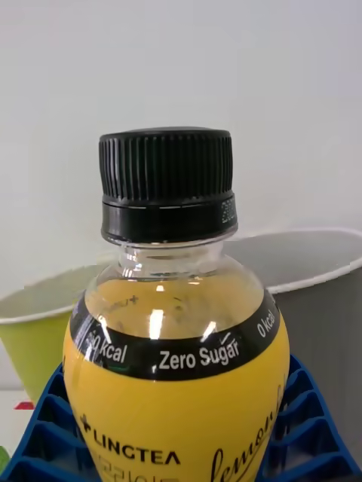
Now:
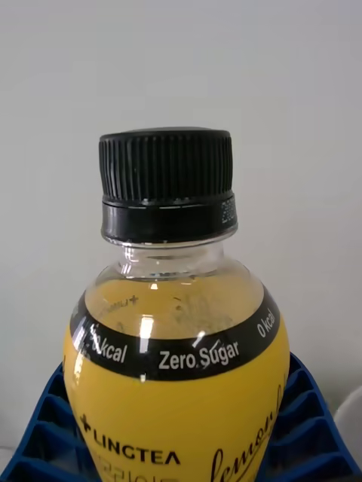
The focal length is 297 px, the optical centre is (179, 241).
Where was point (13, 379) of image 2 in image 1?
out of view
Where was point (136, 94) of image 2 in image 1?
[77, 39]
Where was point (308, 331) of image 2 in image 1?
hidden
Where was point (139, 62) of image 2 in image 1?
[81, 18]
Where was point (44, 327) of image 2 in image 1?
out of view
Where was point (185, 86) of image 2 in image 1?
[110, 39]
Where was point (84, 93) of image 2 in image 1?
[39, 31]
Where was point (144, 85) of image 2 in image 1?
[83, 34]
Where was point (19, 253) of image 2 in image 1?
out of view
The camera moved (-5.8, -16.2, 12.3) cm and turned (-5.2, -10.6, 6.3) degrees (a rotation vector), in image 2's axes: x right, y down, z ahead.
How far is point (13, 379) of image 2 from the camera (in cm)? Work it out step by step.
In image 1: out of view, so can't triangulate
Depth ≈ 42.2 cm
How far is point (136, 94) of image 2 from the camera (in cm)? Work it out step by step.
In image 1: (77, 39)
Lens distortion: too large to triangulate
Depth ≈ 26.8 cm
